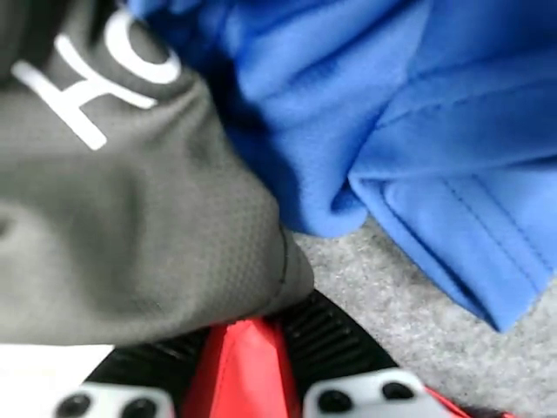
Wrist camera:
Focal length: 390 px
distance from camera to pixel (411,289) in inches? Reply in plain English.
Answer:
Depth: 4.4in.
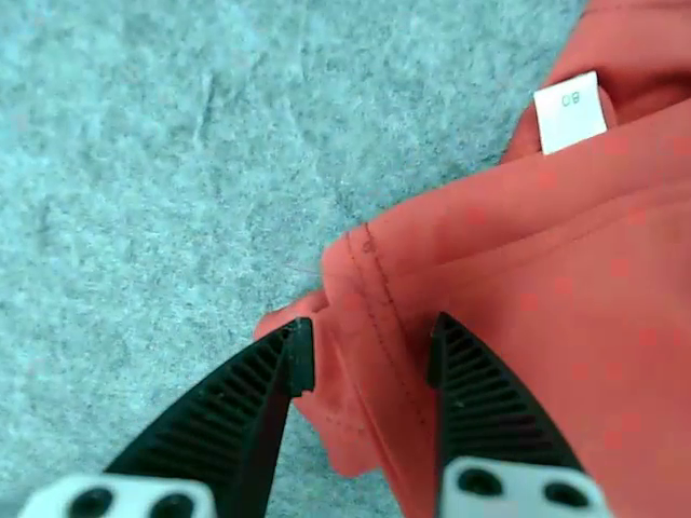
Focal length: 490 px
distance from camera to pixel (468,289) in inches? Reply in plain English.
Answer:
Depth: 5.8in.
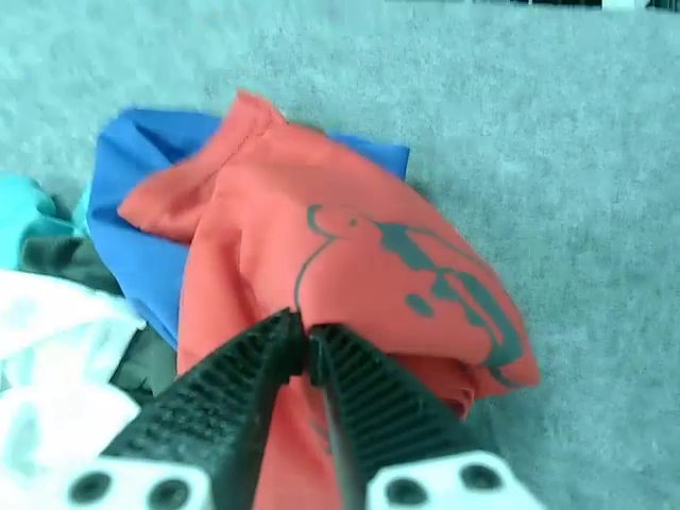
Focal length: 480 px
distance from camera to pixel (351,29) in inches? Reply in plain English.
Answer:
Depth: 11.8in.
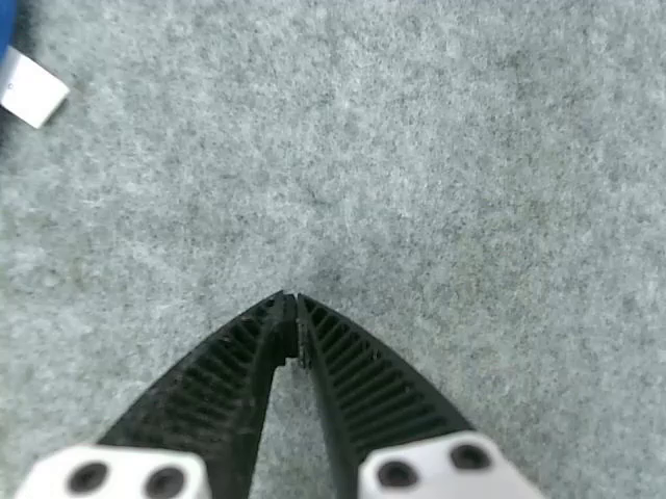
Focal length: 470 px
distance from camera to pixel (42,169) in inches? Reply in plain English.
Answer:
Depth: 5.0in.
